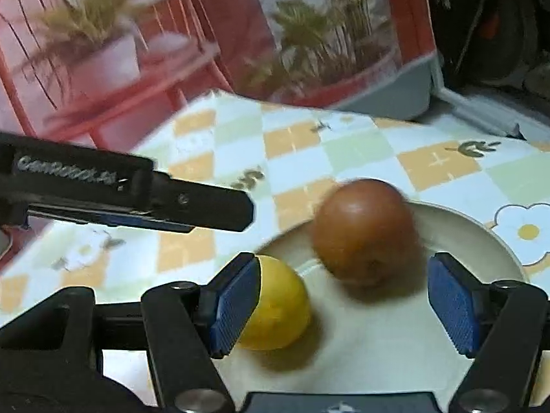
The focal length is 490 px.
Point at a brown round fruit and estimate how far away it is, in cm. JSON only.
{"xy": [363, 235], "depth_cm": 26.0}
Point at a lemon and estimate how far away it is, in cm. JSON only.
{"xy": [281, 317], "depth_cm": 24.5}
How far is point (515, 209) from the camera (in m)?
0.315
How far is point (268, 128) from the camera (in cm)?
50.3
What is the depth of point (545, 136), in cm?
109.1
